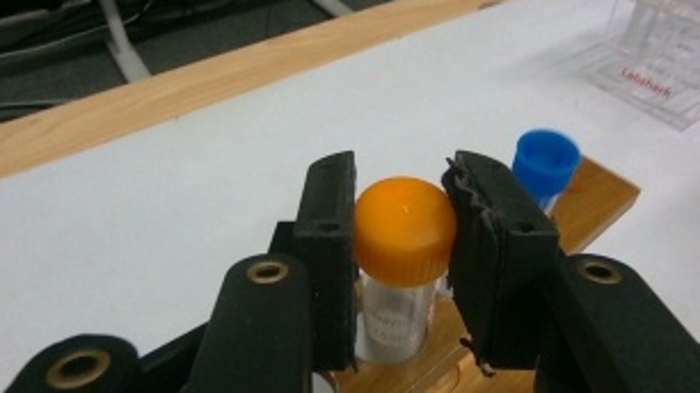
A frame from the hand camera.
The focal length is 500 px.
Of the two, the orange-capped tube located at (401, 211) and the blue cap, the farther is the blue cap.
